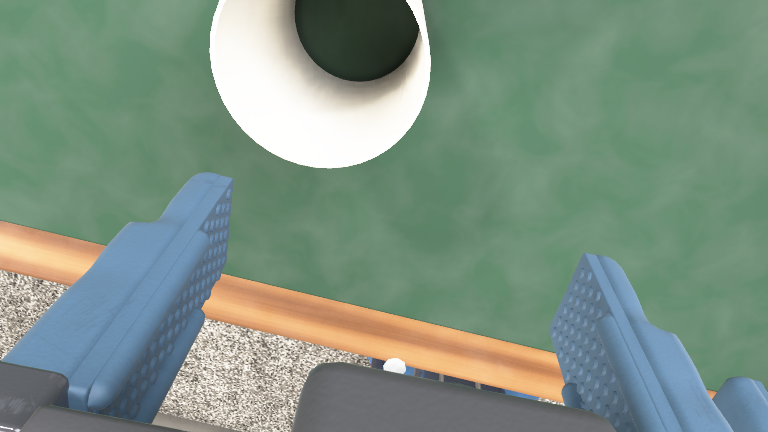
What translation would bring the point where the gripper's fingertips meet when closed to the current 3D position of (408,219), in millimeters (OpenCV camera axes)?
(15, -9, 291)

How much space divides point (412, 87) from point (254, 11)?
0.09m

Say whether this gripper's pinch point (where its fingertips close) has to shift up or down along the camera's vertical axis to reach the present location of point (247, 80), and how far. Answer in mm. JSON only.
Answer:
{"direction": "up", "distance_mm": 84}

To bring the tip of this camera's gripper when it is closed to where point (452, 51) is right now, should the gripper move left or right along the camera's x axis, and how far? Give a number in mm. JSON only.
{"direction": "right", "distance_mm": 42}

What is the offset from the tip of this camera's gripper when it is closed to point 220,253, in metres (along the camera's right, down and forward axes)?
(-0.047, -0.002, -0.009)

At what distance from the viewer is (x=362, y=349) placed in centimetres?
52.7

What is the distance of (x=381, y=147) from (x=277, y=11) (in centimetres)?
12.8

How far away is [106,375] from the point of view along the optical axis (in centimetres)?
8.7

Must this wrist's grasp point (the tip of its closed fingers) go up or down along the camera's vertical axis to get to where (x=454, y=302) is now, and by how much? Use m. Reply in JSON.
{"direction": "down", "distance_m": 0.062}

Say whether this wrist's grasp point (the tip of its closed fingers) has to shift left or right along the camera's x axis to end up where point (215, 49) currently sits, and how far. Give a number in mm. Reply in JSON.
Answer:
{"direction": "left", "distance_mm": 84}

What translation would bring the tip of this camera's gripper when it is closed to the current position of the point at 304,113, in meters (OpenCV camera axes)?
(-0.051, -0.072, 0.176)

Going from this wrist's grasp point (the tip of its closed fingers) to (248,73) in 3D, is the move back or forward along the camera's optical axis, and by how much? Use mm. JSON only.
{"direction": "forward", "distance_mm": 147}

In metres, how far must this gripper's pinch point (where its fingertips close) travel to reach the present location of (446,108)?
0.26

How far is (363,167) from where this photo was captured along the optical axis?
431mm

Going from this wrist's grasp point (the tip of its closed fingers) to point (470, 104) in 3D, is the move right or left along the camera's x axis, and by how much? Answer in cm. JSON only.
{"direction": "right", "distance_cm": 5.7}

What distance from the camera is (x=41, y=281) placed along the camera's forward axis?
4.884 feet

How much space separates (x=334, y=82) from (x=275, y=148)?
0.12 metres

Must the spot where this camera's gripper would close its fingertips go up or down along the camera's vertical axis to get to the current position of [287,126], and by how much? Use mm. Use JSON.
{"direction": "up", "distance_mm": 61}

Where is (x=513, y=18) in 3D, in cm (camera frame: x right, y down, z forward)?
(8.5, -12.9, 37.1)

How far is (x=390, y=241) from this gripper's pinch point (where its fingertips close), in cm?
30.2
